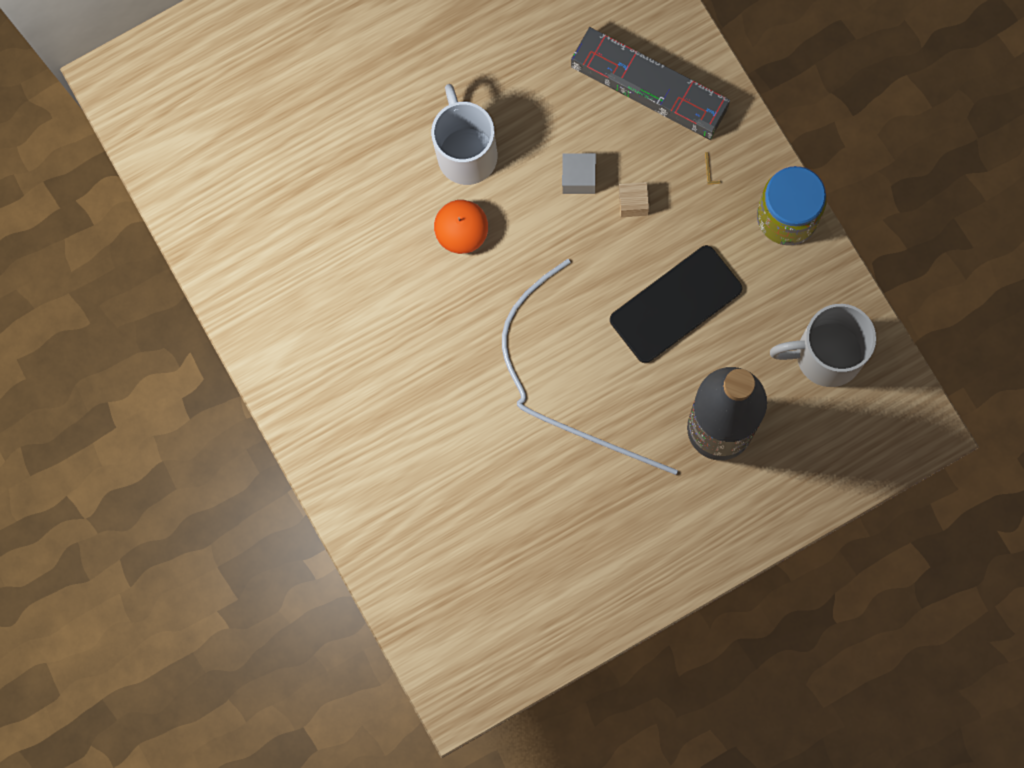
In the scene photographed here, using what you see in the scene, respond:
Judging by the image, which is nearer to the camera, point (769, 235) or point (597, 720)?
point (769, 235)

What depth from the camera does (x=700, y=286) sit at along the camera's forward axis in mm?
2356

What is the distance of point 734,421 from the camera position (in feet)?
6.953

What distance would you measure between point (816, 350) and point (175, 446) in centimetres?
116.9

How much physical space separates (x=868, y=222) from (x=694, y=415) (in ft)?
3.421

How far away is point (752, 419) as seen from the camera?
6.985 feet

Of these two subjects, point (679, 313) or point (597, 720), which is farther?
point (597, 720)

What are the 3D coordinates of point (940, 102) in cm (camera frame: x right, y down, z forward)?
(67.1, -44.1, 316.2)

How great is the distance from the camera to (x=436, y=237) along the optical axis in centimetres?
235.1

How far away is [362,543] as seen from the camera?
232.7cm

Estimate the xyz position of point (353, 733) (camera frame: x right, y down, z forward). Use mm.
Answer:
(-237, 524, 3026)

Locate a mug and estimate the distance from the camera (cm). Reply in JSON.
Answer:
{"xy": [832, 345], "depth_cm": 234.3}

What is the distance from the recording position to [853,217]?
3135mm

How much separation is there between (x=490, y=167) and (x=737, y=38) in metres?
0.949

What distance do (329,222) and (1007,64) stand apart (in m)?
1.297

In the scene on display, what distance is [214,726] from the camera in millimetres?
3035

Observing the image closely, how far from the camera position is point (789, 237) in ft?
7.631

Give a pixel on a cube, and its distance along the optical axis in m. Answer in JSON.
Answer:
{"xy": [578, 173], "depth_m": 2.353}
